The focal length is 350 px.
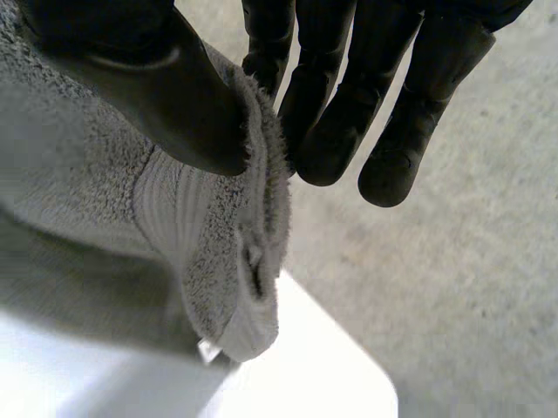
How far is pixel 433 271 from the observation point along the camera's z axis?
601mm

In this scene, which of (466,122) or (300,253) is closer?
(466,122)

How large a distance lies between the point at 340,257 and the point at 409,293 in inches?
5.42

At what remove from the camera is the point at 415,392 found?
0.641m

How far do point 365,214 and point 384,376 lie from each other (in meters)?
0.308

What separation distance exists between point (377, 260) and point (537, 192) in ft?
0.892

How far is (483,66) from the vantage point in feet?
1.748

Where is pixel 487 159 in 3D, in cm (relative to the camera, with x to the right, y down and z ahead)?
(34.2, -7.5, 55.0)

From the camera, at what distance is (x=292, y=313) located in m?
0.595

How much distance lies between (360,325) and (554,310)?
31.3 centimetres

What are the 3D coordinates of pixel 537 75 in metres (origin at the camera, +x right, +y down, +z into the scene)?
(0.394, -0.197, 0.513)

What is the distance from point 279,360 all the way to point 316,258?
0.772 feet

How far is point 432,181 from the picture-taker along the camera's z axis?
581 mm

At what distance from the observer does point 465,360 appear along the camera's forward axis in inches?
23.85

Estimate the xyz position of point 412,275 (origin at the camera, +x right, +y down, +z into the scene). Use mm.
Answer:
(245, 125, 613)

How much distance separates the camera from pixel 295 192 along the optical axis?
2.177 ft

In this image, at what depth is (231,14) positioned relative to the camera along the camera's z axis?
0.653 m

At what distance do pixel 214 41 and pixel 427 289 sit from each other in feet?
2.029

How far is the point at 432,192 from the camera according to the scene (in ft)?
1.914
